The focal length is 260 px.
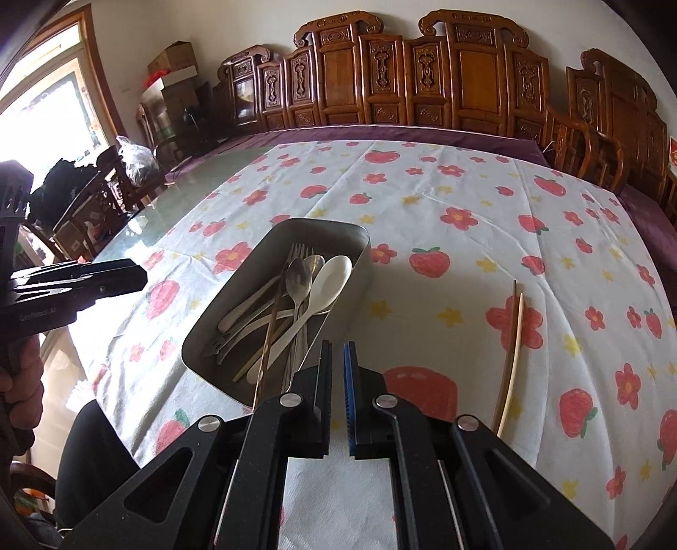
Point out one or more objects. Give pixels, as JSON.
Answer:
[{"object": "metal tray", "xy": [360, 237]}]

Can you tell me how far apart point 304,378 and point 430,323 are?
0.182 meters

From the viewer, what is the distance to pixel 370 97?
1.051m

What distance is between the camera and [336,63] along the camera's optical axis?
0.994 meters

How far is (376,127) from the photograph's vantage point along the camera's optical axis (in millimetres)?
1043

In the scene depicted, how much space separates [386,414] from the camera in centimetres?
7.2

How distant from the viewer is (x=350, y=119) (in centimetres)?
116.9

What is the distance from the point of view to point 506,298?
9.49 inches

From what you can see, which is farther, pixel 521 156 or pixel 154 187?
pixel 154 187

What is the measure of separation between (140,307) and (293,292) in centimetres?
29.1

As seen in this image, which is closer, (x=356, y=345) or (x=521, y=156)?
(x=356, y=345)

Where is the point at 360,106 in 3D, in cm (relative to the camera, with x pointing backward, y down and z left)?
(-110.0, -91.5, -11.8)

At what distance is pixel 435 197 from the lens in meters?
0.384

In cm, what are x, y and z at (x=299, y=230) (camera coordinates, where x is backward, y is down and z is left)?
(-31.2, -6.8, 4.6)

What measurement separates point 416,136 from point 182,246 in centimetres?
94.1

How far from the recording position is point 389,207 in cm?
38.4

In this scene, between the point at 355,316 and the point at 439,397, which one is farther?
the point at 355,316

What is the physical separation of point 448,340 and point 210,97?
2187 millimetres
